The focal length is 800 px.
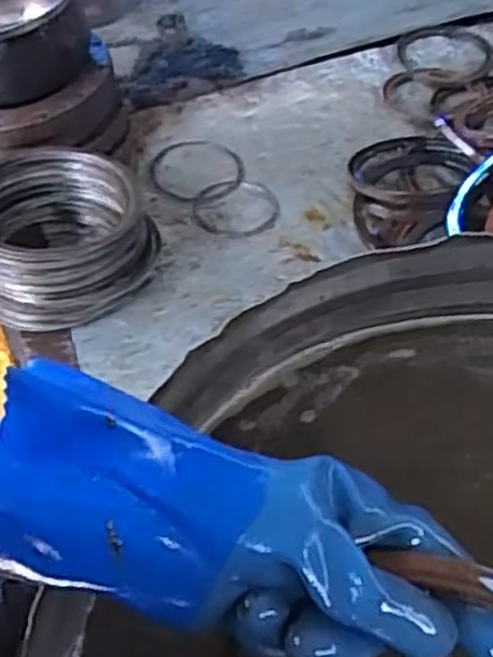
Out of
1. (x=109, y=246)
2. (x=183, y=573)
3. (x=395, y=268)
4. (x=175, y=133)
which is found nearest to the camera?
(x=183, y=573)

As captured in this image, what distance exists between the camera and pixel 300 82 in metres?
1.288

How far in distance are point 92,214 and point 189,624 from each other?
31.47 inches

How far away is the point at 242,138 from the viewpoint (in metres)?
1.217

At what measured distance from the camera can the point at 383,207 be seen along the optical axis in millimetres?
1081

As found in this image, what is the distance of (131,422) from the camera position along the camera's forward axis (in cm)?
33.1

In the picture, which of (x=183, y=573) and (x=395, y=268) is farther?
(x=395, y=268)

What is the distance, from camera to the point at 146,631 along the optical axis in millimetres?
474

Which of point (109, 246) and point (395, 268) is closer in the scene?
point (395, 268)

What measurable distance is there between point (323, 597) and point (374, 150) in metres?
0.945

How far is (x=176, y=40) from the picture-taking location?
138.0 centimetres

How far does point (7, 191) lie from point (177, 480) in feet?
2.591

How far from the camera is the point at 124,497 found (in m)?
0.327

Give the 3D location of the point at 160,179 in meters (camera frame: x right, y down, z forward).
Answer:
(-0.126, -0.218, 1.156)

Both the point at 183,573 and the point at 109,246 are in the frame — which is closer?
the point at 183,573

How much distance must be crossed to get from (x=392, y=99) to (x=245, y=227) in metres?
0.388

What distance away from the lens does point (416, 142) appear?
3.815 ft

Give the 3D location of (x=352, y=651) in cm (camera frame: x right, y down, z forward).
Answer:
(4.0, 12.2, 31.4)

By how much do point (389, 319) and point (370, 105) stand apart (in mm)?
770

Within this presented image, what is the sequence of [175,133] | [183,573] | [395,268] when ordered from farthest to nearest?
[175,133], [395,268], [183,573]

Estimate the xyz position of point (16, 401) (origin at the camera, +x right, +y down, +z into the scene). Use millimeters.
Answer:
(-94, 29, 326)

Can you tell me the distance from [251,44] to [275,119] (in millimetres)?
268

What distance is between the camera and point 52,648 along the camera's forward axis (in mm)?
441
